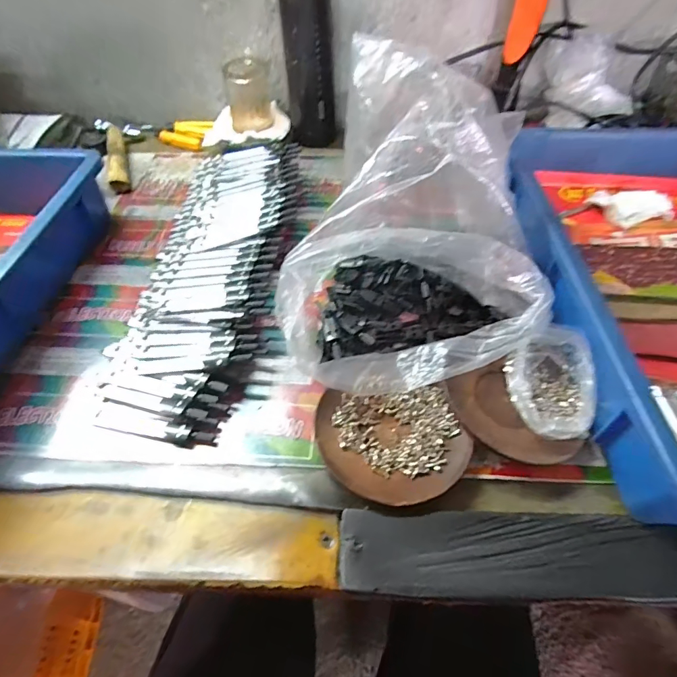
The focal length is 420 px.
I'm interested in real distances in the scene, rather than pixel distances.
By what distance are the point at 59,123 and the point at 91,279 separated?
0.317 meters

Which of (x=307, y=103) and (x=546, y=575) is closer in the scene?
(x=546, y=575)

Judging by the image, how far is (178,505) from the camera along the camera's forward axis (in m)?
0.297

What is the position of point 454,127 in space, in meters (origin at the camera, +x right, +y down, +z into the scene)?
(0.093, -0.169, 0.336)

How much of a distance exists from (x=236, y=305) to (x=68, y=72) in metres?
0.538

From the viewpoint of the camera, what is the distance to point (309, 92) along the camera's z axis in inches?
22.05

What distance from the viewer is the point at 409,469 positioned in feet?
0.989

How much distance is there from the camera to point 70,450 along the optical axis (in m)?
0.325

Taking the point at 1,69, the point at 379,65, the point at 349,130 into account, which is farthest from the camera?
the point at 1,69

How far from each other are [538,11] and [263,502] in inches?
23.61

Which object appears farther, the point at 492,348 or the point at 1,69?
the point at 1,69

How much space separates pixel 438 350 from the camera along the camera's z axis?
335 mm

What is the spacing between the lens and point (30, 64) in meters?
0.593

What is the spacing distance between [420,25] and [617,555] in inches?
24.27

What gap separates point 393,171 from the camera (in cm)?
35.3

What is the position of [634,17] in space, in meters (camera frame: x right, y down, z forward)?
(0.375, -0.407, 0.533)

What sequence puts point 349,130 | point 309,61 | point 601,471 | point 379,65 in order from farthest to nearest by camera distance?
point 309,61 > point 349,130 > point 379,65 > point 601,471

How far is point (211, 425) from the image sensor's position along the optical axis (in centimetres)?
33.3

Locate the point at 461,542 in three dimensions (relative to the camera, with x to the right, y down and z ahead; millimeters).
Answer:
(80, 131, 272)

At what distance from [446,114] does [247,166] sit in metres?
0.277

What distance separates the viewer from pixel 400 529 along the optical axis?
27.9cm

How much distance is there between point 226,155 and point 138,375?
13.35 inches

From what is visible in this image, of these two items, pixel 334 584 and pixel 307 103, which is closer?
pixel 334 584
